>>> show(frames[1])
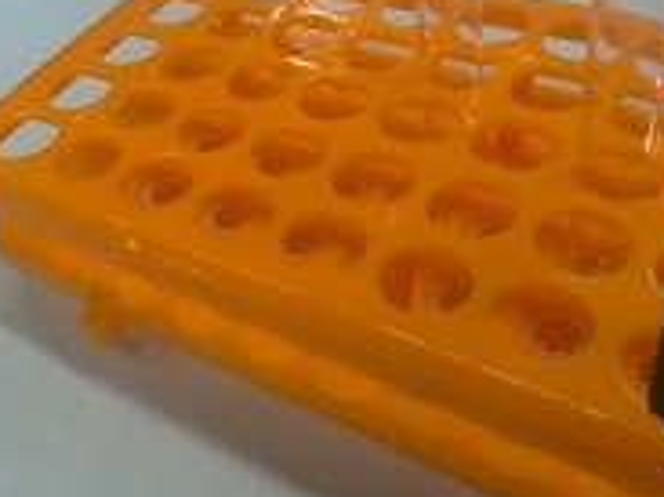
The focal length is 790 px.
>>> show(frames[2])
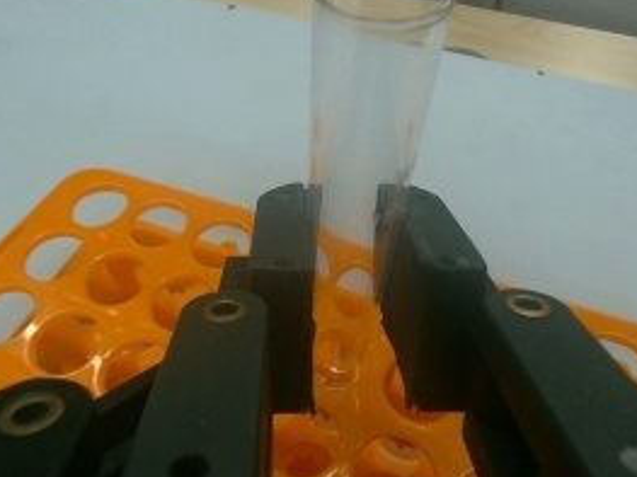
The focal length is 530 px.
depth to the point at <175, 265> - 154 mm.
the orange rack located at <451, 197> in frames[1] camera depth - 174 mm.
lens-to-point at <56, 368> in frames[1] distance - 207 mm.
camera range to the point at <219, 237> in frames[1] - 170 mm.
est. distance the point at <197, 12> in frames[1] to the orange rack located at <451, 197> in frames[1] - 113 mm.
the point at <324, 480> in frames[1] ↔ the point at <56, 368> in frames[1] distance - 80 mm.
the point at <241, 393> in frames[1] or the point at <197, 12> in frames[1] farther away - The point at <197, 12> in frames[1].
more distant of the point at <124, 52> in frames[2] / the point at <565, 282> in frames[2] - The point at <124, 52> in frames[2].
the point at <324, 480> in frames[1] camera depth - 182 mm.
